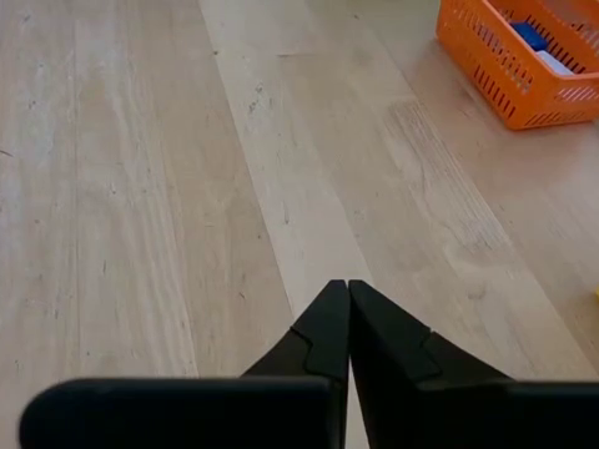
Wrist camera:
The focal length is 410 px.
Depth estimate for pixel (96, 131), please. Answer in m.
0.243 metres
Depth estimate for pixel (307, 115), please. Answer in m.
0.277 metres
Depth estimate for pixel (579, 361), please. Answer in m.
0.201 metres
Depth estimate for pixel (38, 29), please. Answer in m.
0.288 metres
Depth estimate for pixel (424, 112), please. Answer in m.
0.296 metres
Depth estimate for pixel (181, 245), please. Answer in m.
0.209 metres
